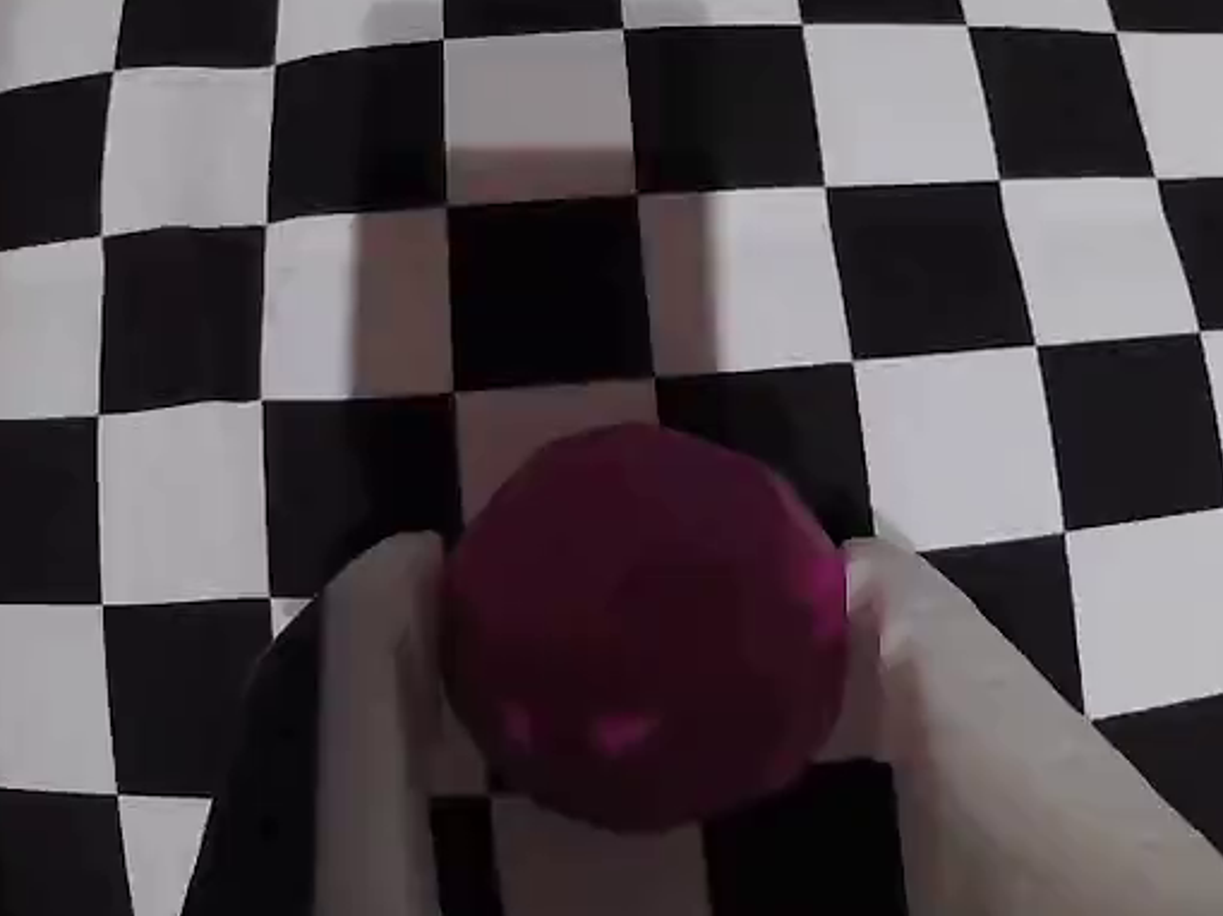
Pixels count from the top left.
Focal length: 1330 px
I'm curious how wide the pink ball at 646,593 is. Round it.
4cm
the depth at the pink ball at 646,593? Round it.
11cm
